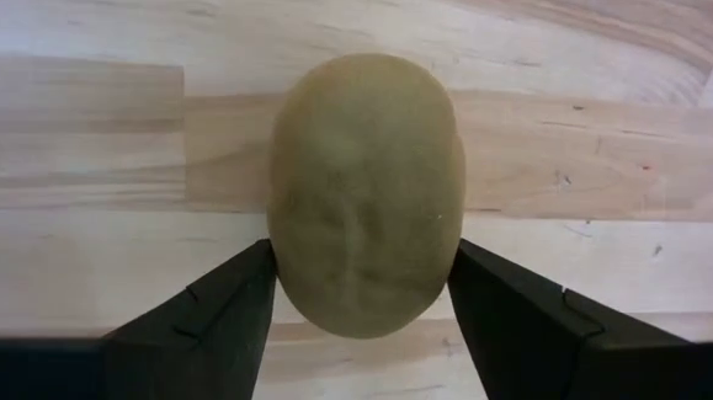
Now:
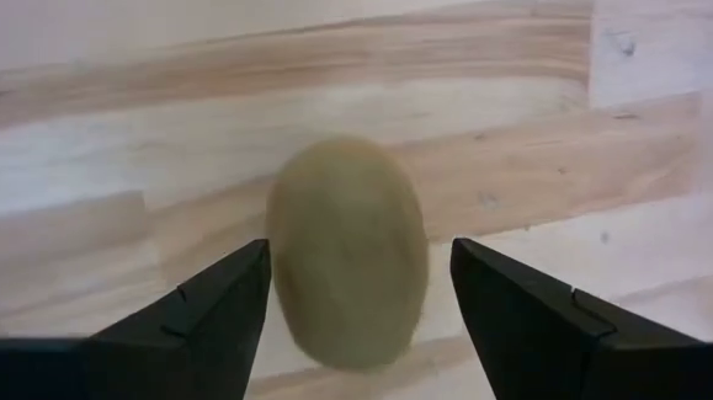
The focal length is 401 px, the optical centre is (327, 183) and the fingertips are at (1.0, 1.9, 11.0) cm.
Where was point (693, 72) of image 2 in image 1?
out of view
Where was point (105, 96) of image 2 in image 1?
out of view
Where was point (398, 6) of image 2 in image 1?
out of view
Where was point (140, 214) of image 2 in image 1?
[174, 98]
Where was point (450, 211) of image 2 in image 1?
[519, 183]
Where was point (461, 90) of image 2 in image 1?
[577, 46]
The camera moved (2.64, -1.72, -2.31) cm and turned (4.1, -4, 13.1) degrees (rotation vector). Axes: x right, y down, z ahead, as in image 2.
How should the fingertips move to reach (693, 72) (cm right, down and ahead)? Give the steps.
Same point in image 1: out of view, so can't triangulate
Depth by eye ≈ 15.0 cm
Right of the camera ≈ 13.9 cm
Down from the camera ≈ -4.2 cm
From the fingertips = (right, down, depth) - fingertips = (13.9, -4.2, 15.0) - (1.0, 1.9, 11.0) = (12.9, -6.1, 4.0) cm
Would closing now pinch that exact spot? no
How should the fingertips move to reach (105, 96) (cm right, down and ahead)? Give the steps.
Same point in image 1: out of view, so can't triangulate
Depth by eye ≈ 12.7 cm
Right of the camera = (x - centre x) * depth / focal length = (105 - 327) * 12.7 / 401 = -7.0 cm
Down from the camera = (y - centre y) * depth / focal length = (96 - 183) * 12.7 / 401 = -2.8 cm
From the fingertips = (right, down, depth) - fingertips = (-7.0, -2.8, 12.7) - (1.0, 1.9, 11.0) = (-8.0, -4.7, 1.7) cm
Would closing now pinch that exact spot? no
